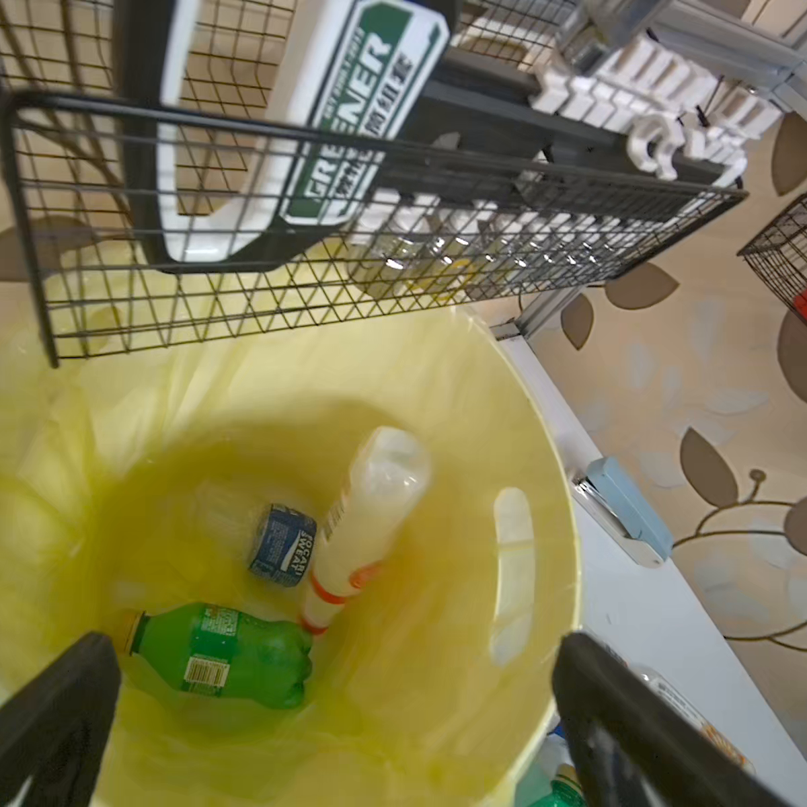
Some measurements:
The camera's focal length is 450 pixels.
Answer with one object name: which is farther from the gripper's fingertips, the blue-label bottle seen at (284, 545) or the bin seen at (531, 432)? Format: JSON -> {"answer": "blue-label bottle"}
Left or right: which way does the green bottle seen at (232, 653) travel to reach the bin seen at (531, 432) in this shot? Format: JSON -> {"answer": "right"}
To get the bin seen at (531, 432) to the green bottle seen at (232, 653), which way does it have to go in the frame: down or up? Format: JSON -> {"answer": "down"}
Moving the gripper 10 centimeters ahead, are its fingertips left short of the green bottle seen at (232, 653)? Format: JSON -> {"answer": true}
